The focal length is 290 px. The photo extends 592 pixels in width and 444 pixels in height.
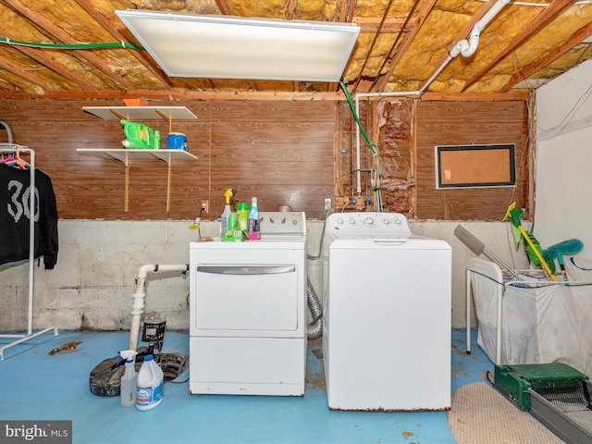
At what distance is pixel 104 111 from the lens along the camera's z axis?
2.55 meters

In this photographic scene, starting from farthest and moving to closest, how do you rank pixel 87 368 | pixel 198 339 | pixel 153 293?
pixel 153 293 > pixel 87 368 > pixel 198 339

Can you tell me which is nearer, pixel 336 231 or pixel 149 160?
pixel 336 231

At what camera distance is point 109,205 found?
287 cm

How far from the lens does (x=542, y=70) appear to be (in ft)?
8.20

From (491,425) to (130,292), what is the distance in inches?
118

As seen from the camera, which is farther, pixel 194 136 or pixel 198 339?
pixel 194 136

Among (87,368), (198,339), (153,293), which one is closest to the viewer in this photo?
(198,339)

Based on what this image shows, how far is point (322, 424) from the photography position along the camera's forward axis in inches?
63.2

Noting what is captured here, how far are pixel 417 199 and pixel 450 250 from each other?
4.49 feet

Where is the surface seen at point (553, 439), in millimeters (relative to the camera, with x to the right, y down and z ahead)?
(1313, 1111, 1469)

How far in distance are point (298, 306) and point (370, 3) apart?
6.37 ft

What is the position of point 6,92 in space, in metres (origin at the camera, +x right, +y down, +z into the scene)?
(-2.81, -1.25, 2.79)

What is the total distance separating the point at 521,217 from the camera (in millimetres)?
2857

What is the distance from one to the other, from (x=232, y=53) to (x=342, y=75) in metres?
1.06

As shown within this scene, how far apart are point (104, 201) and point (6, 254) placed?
85 centimetres

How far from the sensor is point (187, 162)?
287 centimetres

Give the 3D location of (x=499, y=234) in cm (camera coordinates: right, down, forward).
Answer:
(205, 13, 289)

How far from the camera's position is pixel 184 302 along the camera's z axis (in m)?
2.83

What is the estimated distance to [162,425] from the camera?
5.21 feet

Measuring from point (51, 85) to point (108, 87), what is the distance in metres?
0.51

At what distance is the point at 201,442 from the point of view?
1478 millimetres

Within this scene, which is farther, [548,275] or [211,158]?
[211,158]
